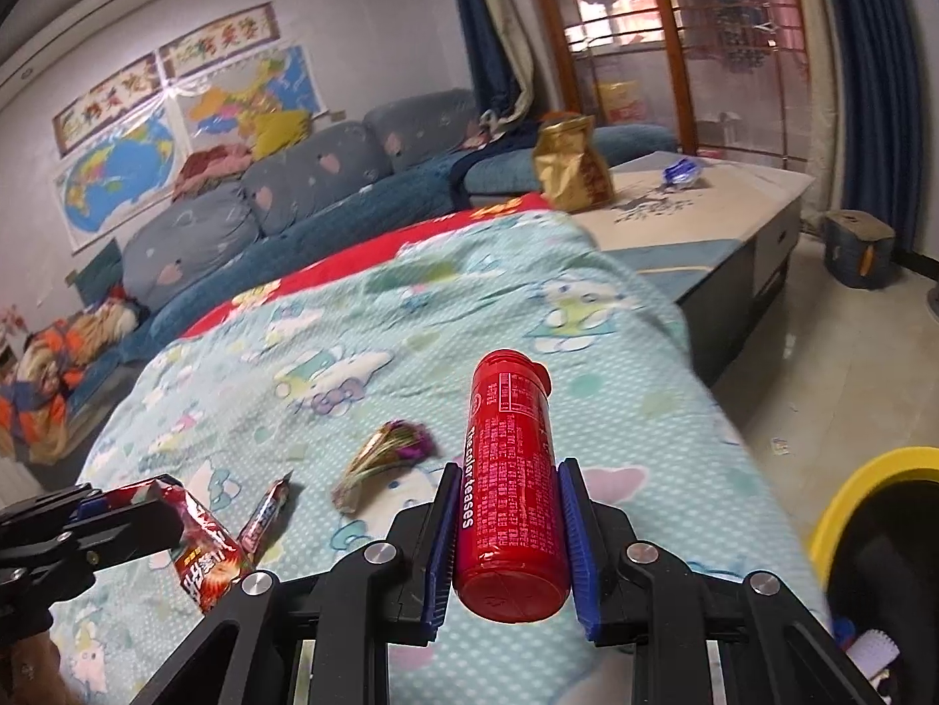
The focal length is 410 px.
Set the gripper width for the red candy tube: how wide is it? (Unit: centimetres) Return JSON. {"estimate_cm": 2.5}
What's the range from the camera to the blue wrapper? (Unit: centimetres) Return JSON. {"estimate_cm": 100.6}
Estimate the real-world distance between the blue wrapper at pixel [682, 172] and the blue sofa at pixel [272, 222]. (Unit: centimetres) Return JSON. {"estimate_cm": 223.8}
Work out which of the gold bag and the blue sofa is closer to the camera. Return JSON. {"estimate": "gold bag"}
